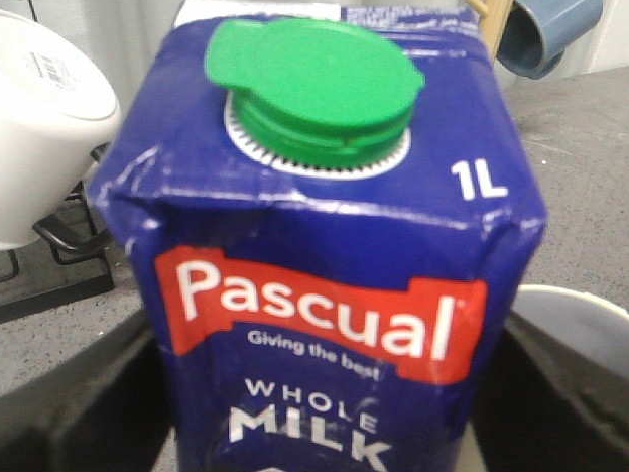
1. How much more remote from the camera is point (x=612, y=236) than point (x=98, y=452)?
Roughly 33.2 centimeters farther from the camera.
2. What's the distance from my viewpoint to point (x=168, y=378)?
Roughly 9.7 centimeters from the viewpoint.
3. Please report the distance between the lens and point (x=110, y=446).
8.0 centimeters or so.
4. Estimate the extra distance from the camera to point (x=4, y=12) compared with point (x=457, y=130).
Looks like 14.6 centimeters.
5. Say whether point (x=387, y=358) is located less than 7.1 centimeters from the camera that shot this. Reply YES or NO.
NO
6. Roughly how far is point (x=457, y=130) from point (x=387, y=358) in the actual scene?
Close to 4.1 centimeters.
